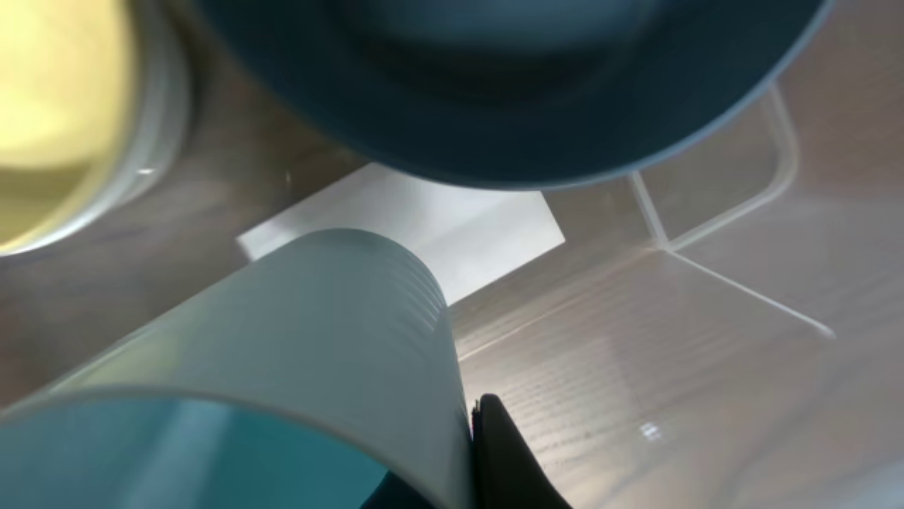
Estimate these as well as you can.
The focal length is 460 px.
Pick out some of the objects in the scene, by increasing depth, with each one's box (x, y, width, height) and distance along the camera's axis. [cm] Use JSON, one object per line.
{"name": "dark blue bowl", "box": [198, 0, 633, 189], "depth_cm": 14.6}
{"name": "white paper", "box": [239, 164, 326, 140], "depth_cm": 20.3}

